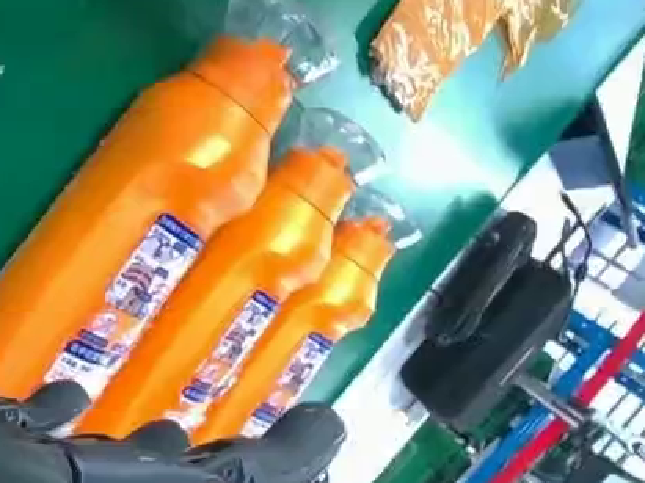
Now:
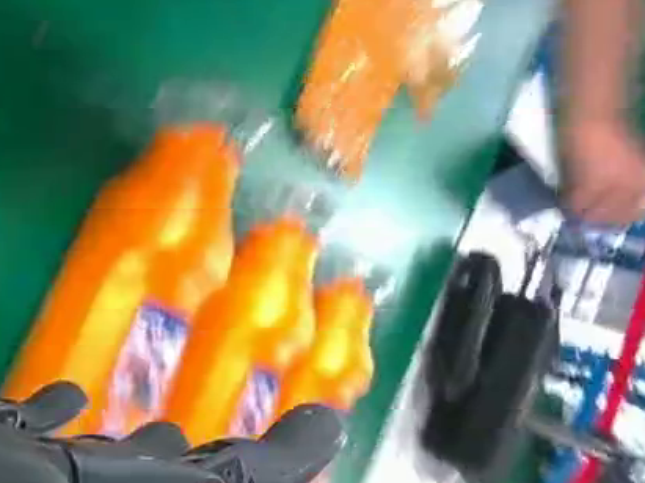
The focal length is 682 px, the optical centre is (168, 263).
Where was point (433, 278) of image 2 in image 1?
[464, 229]
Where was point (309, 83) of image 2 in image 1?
[397, 11]
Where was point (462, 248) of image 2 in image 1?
[503, 206]
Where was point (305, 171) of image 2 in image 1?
[364, 103]
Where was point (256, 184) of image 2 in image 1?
[308, 110]
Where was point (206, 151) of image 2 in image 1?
[266, 68]
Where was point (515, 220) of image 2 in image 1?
[567, 188]
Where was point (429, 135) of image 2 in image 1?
[508, 87]
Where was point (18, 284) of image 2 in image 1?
[43, 163]
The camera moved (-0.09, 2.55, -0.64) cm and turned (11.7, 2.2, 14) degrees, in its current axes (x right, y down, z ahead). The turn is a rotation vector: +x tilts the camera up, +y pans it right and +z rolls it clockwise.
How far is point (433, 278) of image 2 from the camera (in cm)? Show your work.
Same point in image 1: (464, 229)
Lens distortion: small
Without the rotation = (464, 229) rotated by (-11.7, -2.2, -14) degrees = (434, 300)
Disparity in y = 300 - 278 = 22 px
Pixels from centre = 300 - 263 = 37 px
Depth = (focal length × move down - pixels from centre × move ahead) / disparity = (682 × 2.55 - 37 × (-0.64)) / 22 = (1739.1 - (-23.68)) / 22 = 1762.78 / 22 = 80.1 cm
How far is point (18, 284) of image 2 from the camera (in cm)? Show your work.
Same point in image 1: (43, 163)
Lens distortion: small
Without the rotation = (43, 163) rotated by (-11.7, -2.2, -14) degrees = (13, 338)
Disparity in y = 338 - 284 = 54 px
Pixels from centre = 338 - 263 = 75 px
Depth = (focal length × move down - pixels from centre × move ahead) / disparity = (682 × 2.55 - 75 × (-0.64)) / 54 = (1739.1 - (-48)) / 54 = 1787.1 / 54 = 33.1 cm
